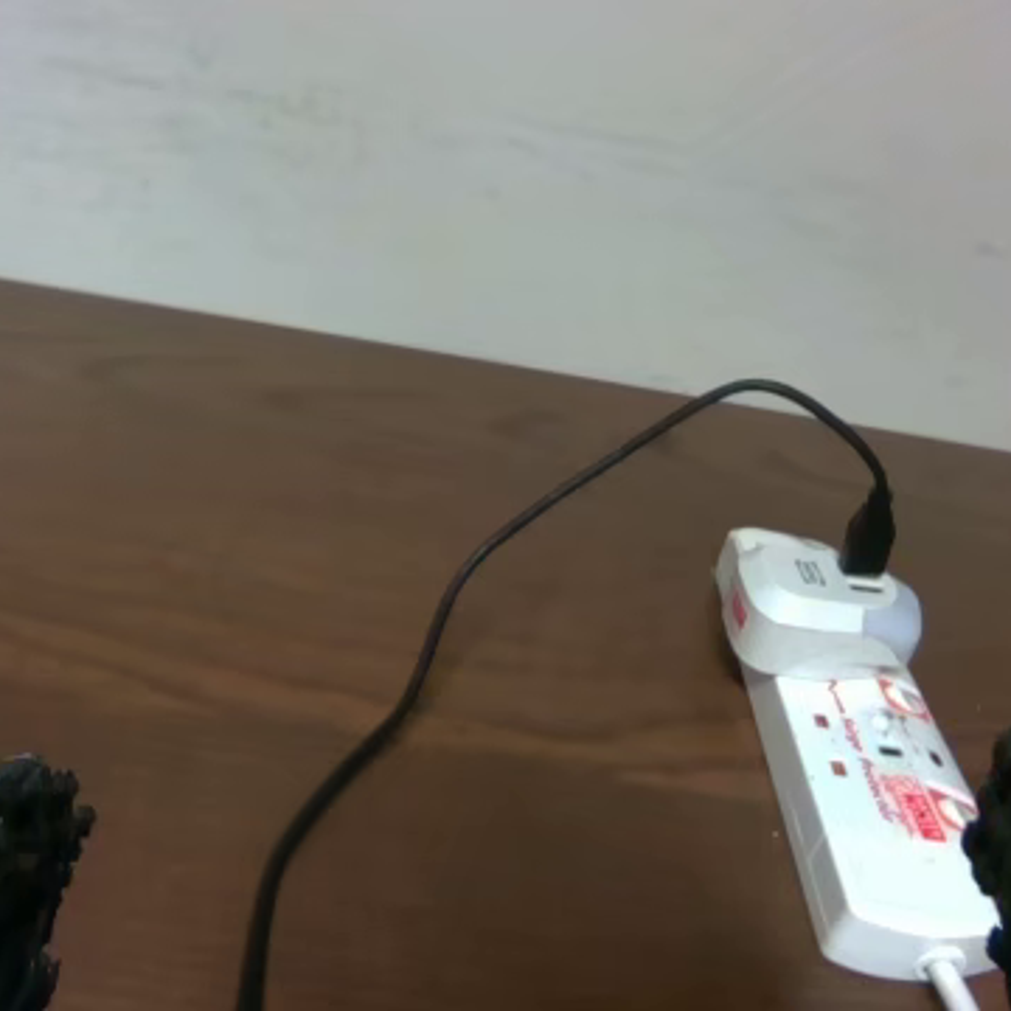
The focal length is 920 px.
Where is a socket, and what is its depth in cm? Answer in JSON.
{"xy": [874, 818], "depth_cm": 29.0}
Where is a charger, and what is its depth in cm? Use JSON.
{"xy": [869, 532], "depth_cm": 34.3}
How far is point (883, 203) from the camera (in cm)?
55.7
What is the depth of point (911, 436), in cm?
62.1
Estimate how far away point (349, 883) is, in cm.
26.8
